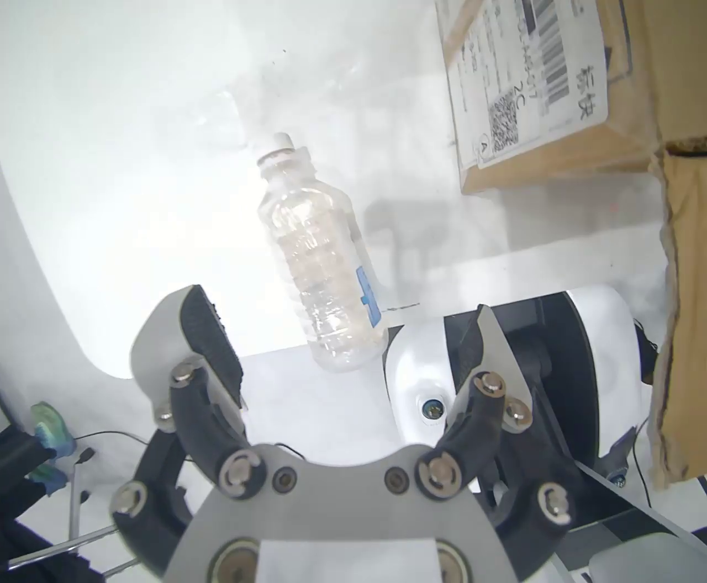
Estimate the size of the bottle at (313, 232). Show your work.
Real size ≈ 17.7 cm
Edges: (275, 133), (364, 363)
Apparent size = sqrt((364 - 275)^2 + (363 - 133)^2) = 247 px
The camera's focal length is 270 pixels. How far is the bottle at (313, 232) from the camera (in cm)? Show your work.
Distance from the camera = focal length * real size / apparent size = 270 * 17.7 / 247 = 19.3 cm
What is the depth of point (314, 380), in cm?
101.6
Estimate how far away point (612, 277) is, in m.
0.232
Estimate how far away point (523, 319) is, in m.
0.641
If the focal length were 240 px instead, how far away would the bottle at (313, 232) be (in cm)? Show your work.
Distance from the camera = focal length * real size / apparent size = 240 * 17.7 / 247 = 17.2 cm
